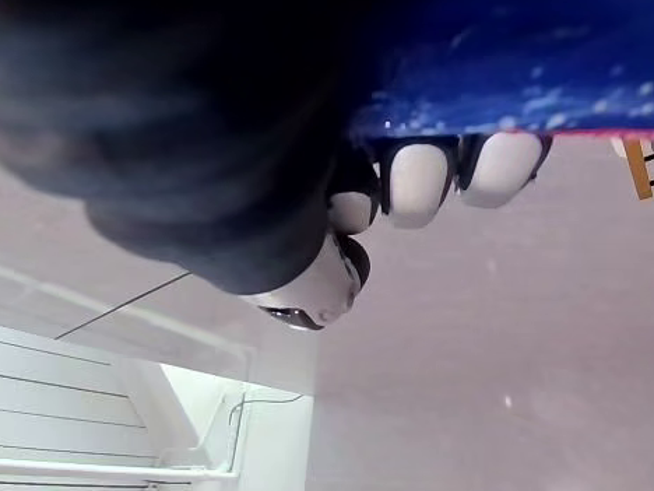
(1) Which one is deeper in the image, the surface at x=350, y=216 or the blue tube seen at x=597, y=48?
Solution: The surface at x=350, y=216
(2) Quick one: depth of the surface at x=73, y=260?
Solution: 75.0 cm
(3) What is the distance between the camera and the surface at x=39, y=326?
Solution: 103.9 cm
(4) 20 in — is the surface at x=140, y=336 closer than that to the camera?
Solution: No
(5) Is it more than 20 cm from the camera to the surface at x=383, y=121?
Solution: No
